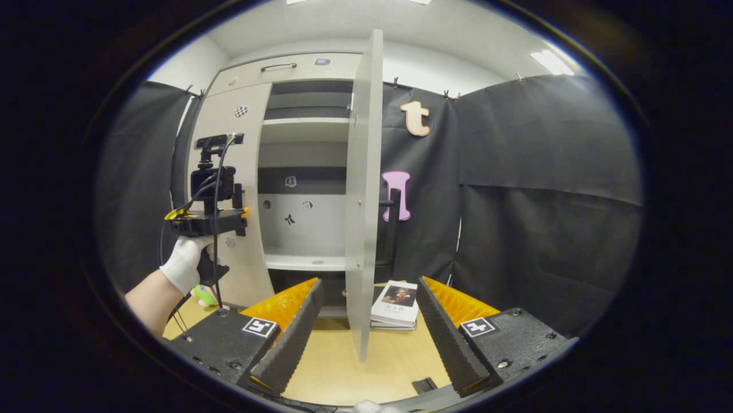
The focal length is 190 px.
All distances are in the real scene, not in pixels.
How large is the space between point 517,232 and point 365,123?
68.3 cm

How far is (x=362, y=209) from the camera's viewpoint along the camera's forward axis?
0.179m

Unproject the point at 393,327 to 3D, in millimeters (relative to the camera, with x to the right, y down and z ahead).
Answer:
(75, 378, 421)

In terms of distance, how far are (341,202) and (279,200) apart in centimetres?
21.0

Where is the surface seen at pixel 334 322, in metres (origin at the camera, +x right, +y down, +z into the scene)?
(-0.111, 0.428, 0.511)

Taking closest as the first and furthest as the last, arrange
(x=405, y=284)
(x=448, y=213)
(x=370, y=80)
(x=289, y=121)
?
(x=370, y=80) → (x=289, y=121) → (x=405, y=284) → (x=448, y=213)

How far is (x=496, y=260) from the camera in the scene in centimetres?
59.8

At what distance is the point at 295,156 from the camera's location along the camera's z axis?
53.5 centimetres

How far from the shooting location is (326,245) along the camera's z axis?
0.620m

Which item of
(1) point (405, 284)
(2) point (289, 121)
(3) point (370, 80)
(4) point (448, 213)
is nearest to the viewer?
(3) point (370, 80)

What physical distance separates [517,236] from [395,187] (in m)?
0.523

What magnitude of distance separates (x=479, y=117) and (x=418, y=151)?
0.338 meters

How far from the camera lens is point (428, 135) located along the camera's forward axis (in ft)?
2.193

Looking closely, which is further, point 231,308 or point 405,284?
point 405,284

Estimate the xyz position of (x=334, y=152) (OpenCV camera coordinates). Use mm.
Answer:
(-105, -212, 556)

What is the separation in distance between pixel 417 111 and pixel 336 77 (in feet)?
1.467

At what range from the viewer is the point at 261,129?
0.285m

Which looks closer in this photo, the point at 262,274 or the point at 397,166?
the point at 262,274

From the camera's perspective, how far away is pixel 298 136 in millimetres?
430

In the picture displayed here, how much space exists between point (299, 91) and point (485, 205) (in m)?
0.793

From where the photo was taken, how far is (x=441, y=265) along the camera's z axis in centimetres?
80.7

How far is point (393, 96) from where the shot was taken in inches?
24.03

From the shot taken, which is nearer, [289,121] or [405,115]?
[289,121]
